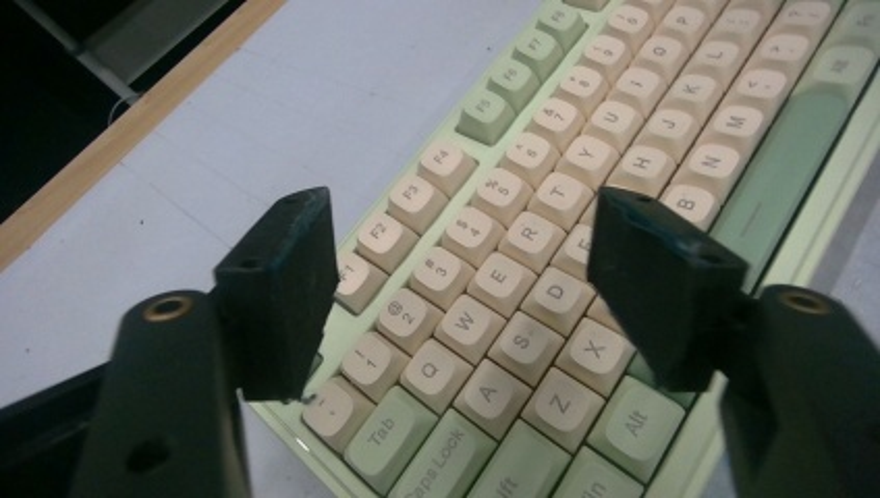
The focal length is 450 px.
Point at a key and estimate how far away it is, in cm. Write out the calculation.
Location: (488, 301)
Edge pixels: (481, 269), (523, 296)
Size in the image = √((523 - 481)² + (296 - 269)²) = 50 px
True size ≈ 1.6 cm
Depth = focal length · true size / size in the image = 450 · 1.6 / 50 = 14.4 cm
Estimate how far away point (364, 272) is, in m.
0.159
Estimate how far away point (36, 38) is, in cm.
117.1
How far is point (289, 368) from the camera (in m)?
0.079
